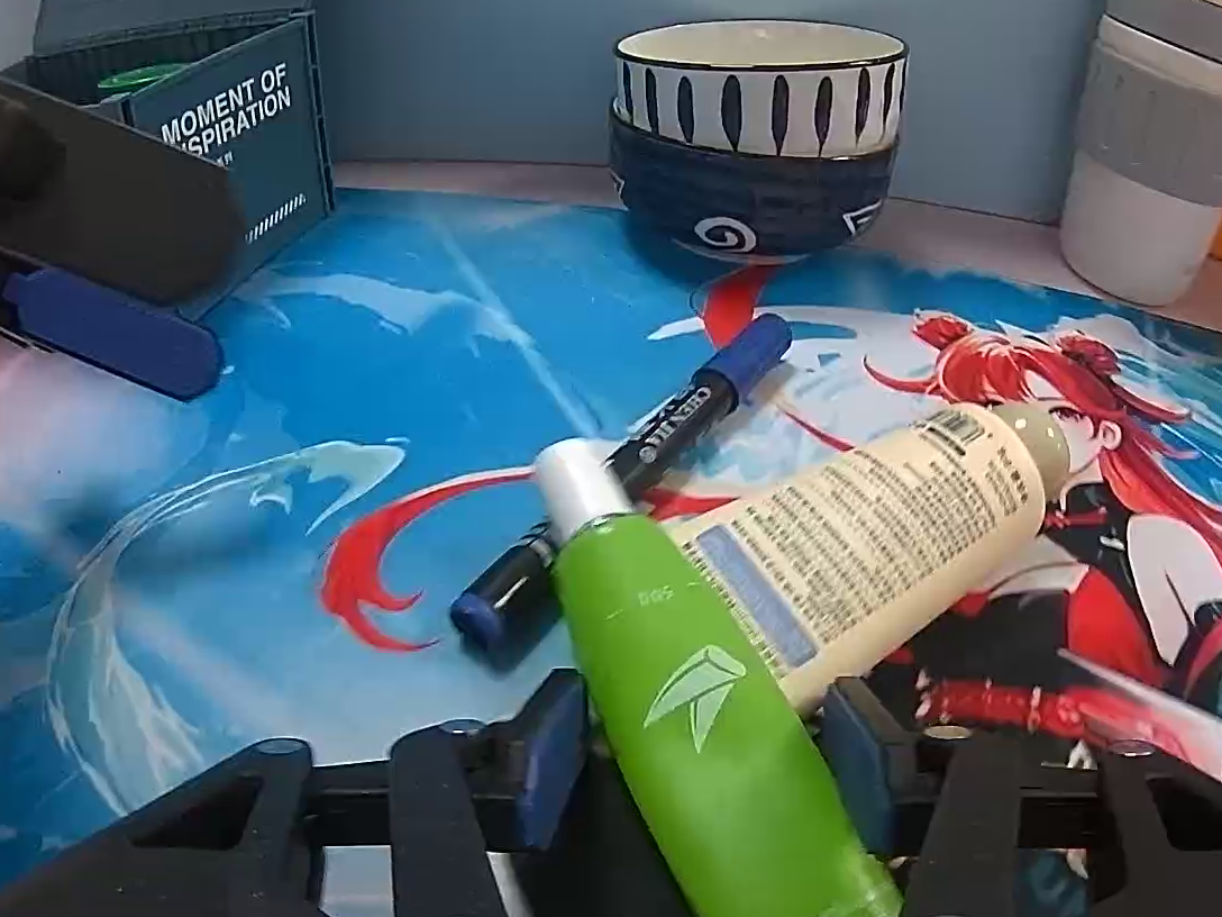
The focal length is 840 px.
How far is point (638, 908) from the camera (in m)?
0.135
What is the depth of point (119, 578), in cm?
17.5
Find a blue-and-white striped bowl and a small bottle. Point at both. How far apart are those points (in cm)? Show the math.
Blue-and-white striped bowl: pixel (753, 87), depth ≈ 24.0 cm
Small bottle: pixel (733, 791), depth ≈ 11.6 cm
Offset in the image plane ≈ 17.1 cm
Depth offset = 24.0 - 11.6 = 12.4 cm
Straight-line distance = √(offset in the image plane² + depth offset²) = √(17.1² + 12.4²) = 21.1 cm
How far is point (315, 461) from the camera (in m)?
0.212
